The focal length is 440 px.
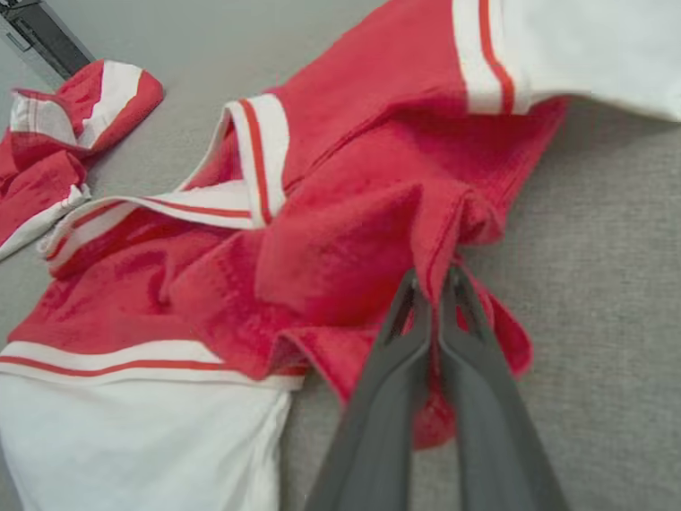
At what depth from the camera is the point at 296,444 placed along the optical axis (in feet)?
0.486

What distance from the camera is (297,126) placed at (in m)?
0.162

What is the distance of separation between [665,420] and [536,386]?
32mm

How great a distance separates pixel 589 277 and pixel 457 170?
0.174ft

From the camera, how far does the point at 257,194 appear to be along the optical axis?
155mm

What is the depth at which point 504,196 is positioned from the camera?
13.7cm

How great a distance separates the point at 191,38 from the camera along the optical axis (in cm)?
92.8

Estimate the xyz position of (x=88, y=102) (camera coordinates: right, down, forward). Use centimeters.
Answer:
(-24.1, -14.9, 46.8)

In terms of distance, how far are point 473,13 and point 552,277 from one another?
10.1 centimetres

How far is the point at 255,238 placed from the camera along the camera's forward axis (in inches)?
6.21

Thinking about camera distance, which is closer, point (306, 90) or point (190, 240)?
point (306, 90)

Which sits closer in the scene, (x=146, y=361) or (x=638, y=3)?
(x=638, y=3)

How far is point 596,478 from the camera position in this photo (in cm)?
9.8

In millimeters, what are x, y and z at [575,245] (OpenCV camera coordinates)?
(76, -3, 133)

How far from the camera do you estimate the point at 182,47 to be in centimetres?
95.6

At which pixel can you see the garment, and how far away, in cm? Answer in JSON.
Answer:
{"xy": [357, 182], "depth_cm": 13.2}

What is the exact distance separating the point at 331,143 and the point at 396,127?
0.021 m
